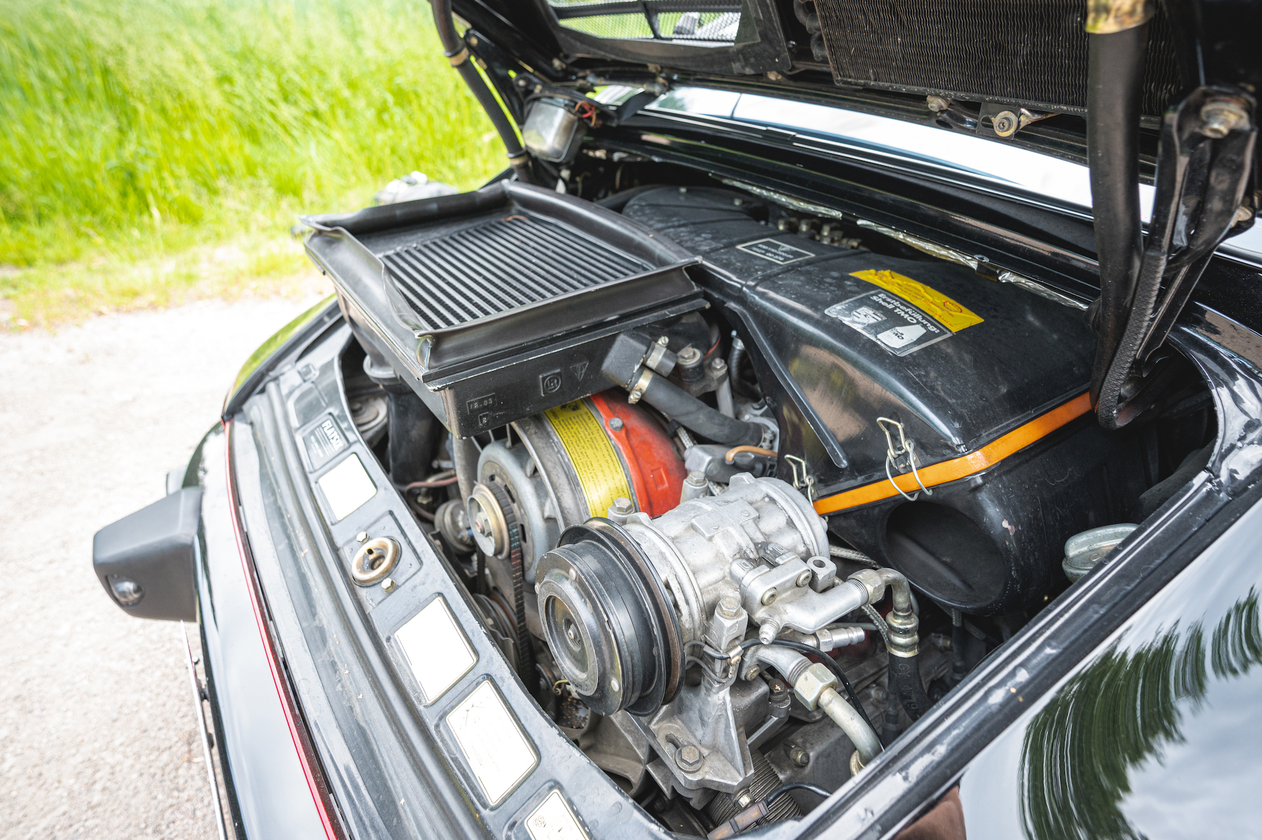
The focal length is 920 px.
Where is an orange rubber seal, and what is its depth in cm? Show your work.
Location: (961, 462)
Opposite edges: (818, 512), (1090, 409)
Span in pixels = sqrt((1090 - 818)**2 + (512 - 409)**2) = 291 px
Physical span ~ 23.6 cm
Distance from the camera = focal length * physical span / span in pixels = 920 * 23.6 / 291 = 74.6 cm
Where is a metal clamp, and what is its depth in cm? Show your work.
Location: (897, 454)
Opposite edges: (884, 418), (915, 500)
Span in pixels = sqrt((915 - 884)**2 + (500 - 418)**2) = 88 px
Physical span ~ 7.1 cm
Distance from the camera = focal length * physical span / span in pixels = 920 * 7.1 / 88 = 74.2 cm
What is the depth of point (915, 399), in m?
0.73
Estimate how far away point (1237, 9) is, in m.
0.51
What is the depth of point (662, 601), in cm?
67.0
